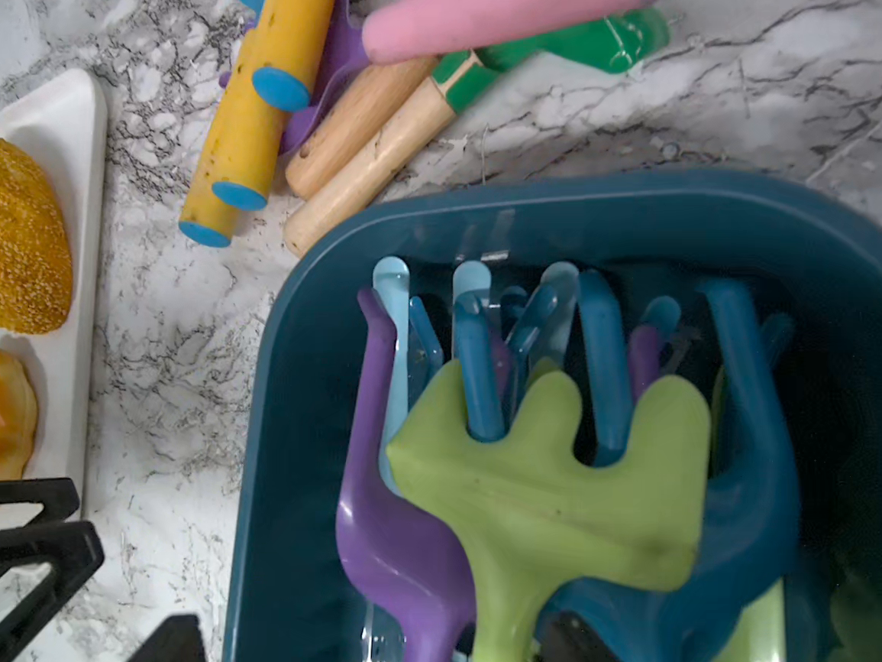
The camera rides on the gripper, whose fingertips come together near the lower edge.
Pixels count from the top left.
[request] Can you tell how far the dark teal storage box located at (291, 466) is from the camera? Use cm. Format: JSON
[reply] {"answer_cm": 18.2}
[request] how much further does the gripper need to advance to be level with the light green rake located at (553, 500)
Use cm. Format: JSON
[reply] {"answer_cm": 2.7}
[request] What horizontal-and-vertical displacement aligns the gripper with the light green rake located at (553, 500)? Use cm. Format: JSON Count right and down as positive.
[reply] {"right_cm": 4.0, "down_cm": -1.0}
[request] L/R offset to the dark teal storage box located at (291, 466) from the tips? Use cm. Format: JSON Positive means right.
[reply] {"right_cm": -2.9}
